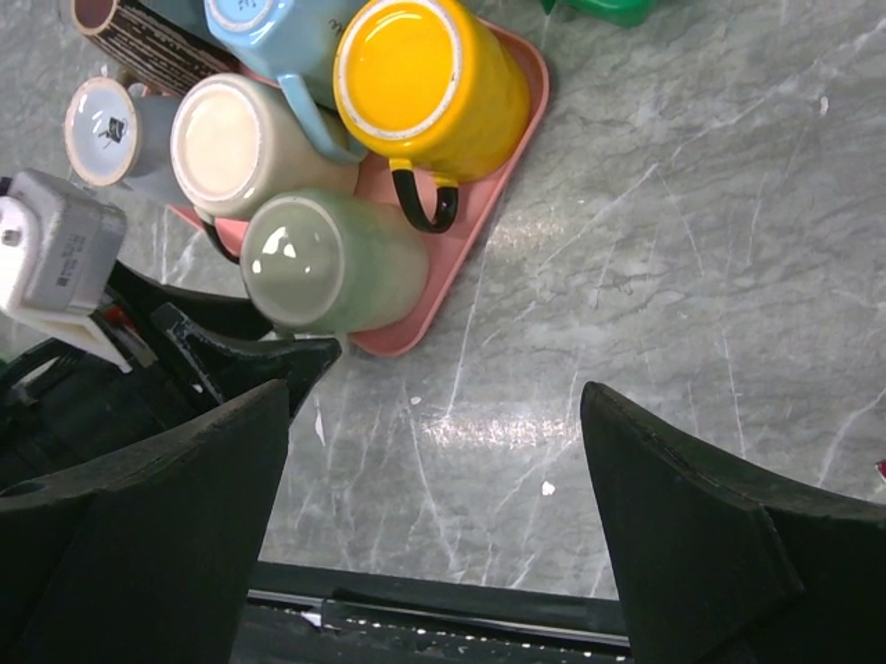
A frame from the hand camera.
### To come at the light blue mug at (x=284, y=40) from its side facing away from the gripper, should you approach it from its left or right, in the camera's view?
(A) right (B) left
(B) left

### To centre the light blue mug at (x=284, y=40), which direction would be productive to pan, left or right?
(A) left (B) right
(A) left

